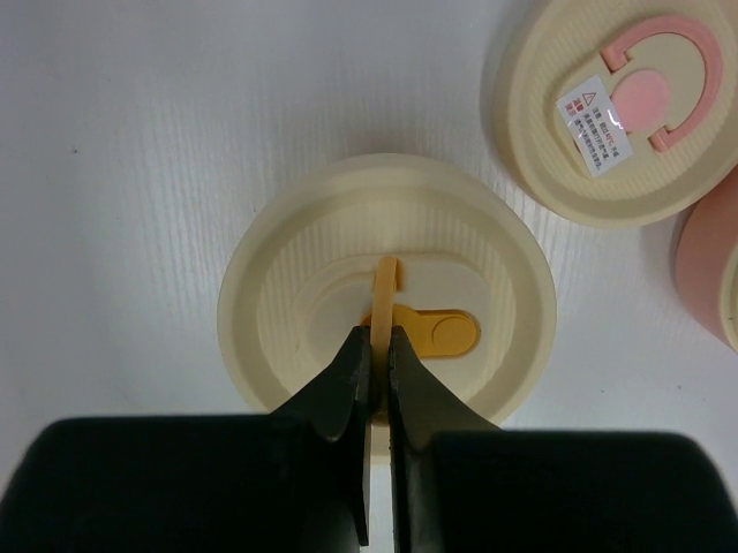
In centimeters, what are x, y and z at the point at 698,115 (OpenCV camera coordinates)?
(14.1, -7.0, 19.4)

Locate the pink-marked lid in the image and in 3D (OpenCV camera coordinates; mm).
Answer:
[542,69], at (71, -87, 188)

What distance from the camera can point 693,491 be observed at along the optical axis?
1.20 inches

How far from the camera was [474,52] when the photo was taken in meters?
0.198

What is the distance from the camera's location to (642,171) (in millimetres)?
205

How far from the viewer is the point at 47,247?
0.749 ft

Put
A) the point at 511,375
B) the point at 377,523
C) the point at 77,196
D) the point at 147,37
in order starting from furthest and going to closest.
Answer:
the point at 377,523, the point at 77,196, the point at 147,37, the point at 511,375

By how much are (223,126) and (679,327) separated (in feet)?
0.883

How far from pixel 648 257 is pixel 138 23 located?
10.63 inches

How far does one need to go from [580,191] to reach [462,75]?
7.6 centimetres

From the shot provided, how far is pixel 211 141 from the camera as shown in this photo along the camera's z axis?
8.25 inches

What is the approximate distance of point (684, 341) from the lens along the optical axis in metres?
0.260

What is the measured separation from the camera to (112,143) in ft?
0.686

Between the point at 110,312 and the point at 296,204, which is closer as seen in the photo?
the point at 296,204

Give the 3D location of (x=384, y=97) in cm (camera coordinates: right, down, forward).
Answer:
(0.4, -8.2, 20.4)

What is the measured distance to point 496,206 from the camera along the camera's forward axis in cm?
13.3

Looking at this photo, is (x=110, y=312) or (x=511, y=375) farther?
(x=110, y=312)

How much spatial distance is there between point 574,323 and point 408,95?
0.506 feet
